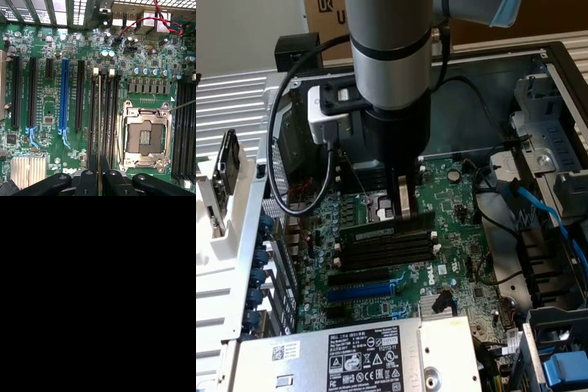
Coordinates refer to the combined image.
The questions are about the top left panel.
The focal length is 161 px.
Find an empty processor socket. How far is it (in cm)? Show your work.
Position in the image: (144, 138)
Opposite edges: (142, 167), (145, 108)
Apparent size = sqrt((145 - 142)**2 + (167 - 108)**2) = 59 px
Real size ~ 8.3 cm
Depth = focal length * real size / apparent size = 161 * 8.3 / 59 = 22.6 cm
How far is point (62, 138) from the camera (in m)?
0.206
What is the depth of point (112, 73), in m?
0.202
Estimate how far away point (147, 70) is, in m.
0.219
